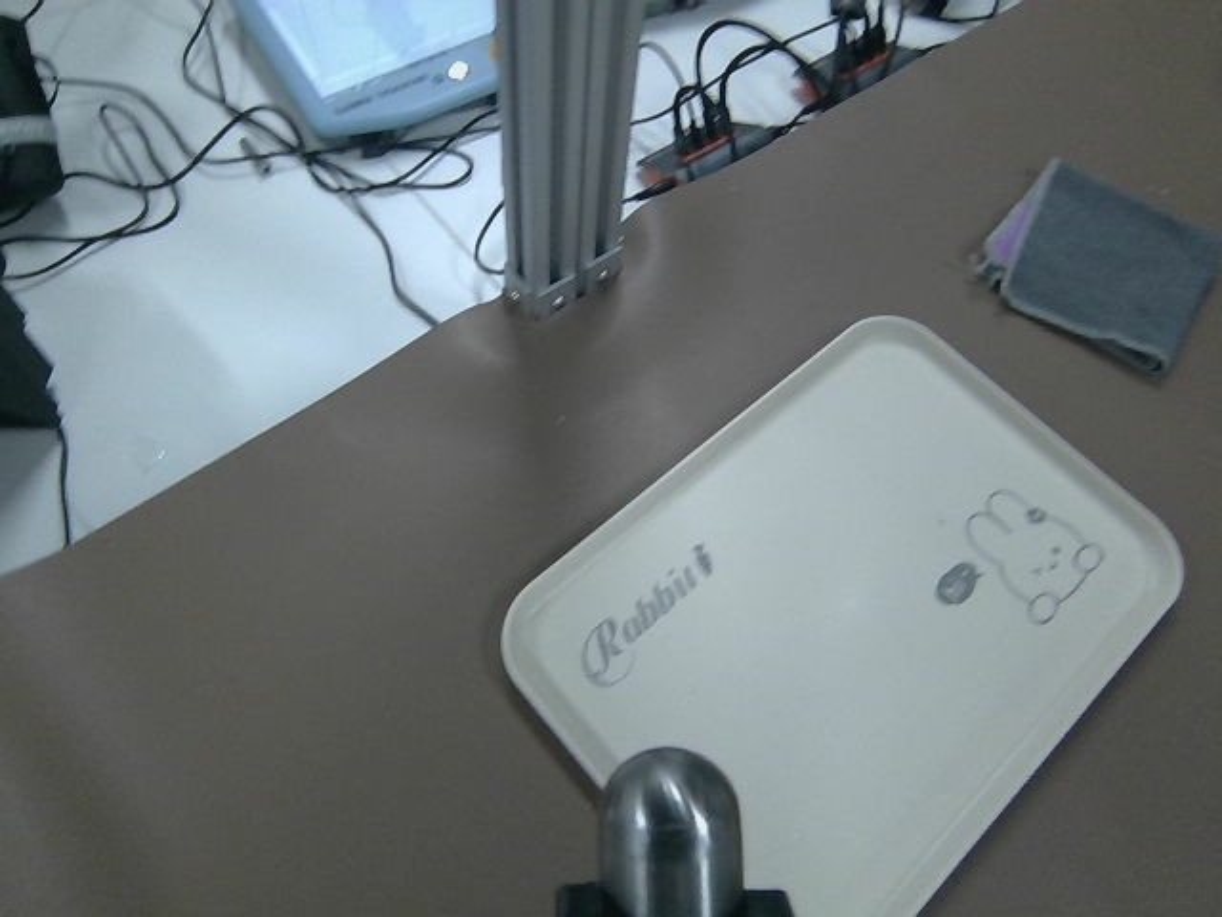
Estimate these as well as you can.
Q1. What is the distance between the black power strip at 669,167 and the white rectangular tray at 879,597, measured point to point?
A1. Approx. 0.424 m.

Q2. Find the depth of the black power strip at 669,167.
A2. Approx. 0.750 m.

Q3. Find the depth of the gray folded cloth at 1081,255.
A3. Approx. 0.631 m.

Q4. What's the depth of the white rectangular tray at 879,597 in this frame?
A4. Approx. 0.496 m.

